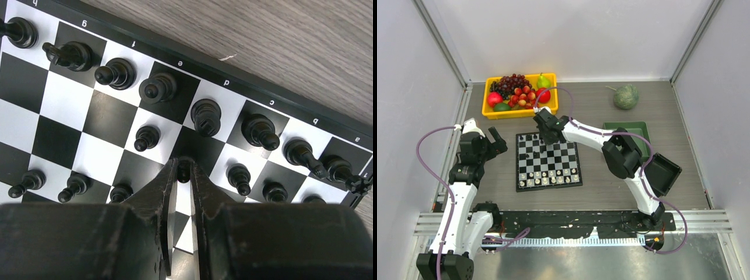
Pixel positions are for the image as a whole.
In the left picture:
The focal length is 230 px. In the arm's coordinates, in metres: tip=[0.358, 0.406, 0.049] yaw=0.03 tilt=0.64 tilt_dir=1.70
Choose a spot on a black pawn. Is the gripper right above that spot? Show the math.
Black pawn: at (183, 170)
Spot straight below the gripper: (182, 167)
Offset right in the image ≈ 0.001 m
Offset up in the image ≈ 0.002 m
Image right, in the arm's axes = (cos(yaw), sin(yaw)) = (cos(0.03), sin(0.03)) = (1.000, 0.030)
Image up, in the arm's axes = (-sin(yaw), cos(yaw)) = (-0.030, 1.000)
Move = offset right × image right + offset up × image up = 0.001 × (1.000, 0.030) + 0.002 × (-0.030, 1.000) = (0.001, 0.002) m
New position = tip + move = (0.358, 0.406) + (0.001, 0.002) = (0.359, 0.408) m
Length of the move = √(0.001² + 0.002²) = 0.002 m
Lined up (within 0.02 m)? 0.002 < 0.02, so yes
